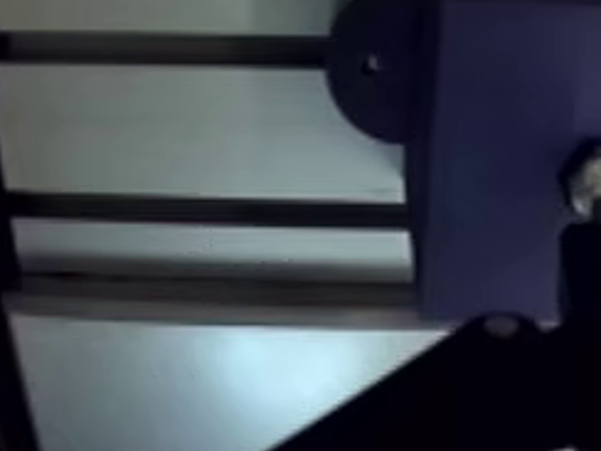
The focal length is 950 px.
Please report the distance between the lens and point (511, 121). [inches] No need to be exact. 7 inches.
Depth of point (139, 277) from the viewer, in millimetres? It's roughly 293 millimetres from the lens.
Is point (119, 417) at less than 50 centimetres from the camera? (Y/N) Y.
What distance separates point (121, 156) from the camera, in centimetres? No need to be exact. 27 centimetres, roughly.
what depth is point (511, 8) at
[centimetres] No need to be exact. Maybe 17 centimetres.
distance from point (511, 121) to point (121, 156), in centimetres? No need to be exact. roughly 13 centimetres
